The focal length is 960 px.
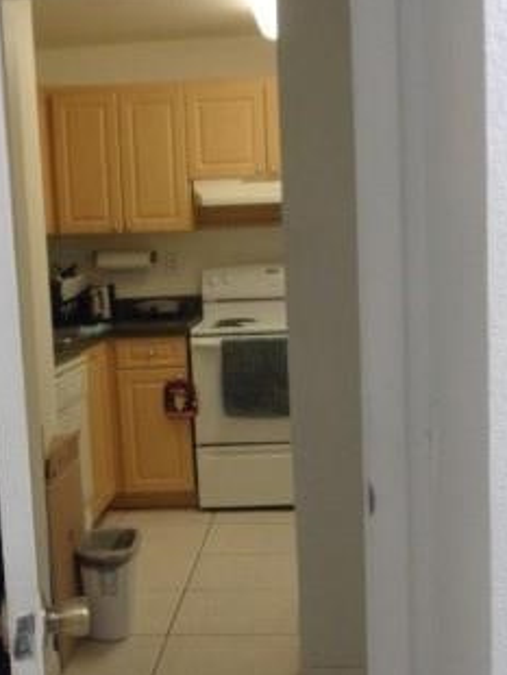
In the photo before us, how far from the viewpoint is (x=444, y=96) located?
130 centimetres

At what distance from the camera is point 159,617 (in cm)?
351

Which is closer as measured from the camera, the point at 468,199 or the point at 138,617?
the point at 468,199

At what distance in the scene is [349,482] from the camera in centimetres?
285

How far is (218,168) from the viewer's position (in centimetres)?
500

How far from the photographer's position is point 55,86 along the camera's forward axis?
16.4 feet

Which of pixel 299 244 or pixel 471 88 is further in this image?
pixel 299 244

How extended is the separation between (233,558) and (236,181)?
6.40 feet

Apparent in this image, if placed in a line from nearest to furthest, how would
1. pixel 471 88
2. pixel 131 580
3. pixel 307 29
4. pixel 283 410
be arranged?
pixel 471 88
pixel 307 29
pixel 131 580
pixel 283 410

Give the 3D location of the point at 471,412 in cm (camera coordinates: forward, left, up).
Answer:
(114, -26, -9)

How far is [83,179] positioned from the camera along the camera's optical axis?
4986 millimetres

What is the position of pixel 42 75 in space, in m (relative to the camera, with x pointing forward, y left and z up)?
(5.03, 1.11, 1.37)

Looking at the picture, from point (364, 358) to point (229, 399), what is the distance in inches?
120

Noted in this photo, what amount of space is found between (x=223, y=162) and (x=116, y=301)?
40.2 inches

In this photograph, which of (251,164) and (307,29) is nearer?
(307,29)

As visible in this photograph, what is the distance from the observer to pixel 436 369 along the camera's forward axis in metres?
1.48

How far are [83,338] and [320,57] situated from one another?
2.28 metres

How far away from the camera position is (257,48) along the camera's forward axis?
504 centimetres

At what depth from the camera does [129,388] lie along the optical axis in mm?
4834

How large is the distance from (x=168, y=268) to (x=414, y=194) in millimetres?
3919

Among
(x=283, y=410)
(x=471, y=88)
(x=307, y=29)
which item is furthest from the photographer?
(x=283, y=410)

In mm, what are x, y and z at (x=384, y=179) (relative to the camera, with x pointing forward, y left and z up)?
(1566, -210, 254)

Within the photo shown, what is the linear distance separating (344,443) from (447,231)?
1591 mm
